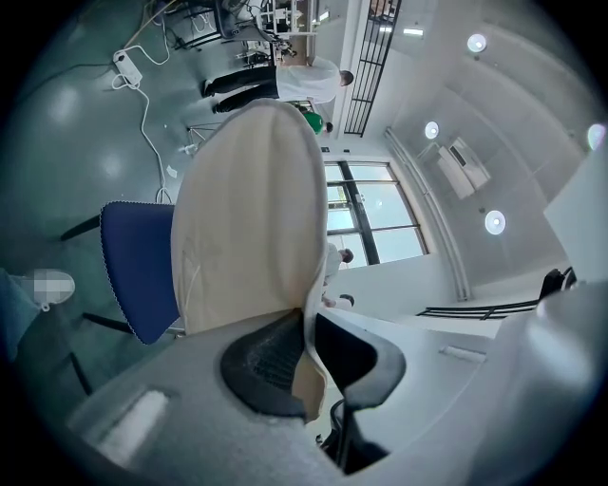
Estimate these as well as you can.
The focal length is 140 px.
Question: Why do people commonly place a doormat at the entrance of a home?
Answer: A doormat allows people to wipe dirt and moisture from their shoes before they enter.

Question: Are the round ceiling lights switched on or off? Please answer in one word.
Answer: On

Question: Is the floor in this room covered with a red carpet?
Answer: No, it is not.

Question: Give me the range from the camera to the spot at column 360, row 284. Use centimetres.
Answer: around 267.1 centimetres

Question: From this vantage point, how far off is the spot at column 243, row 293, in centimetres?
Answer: around 11.4 centimetres

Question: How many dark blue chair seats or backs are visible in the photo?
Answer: There is one dark blue chair part visible.

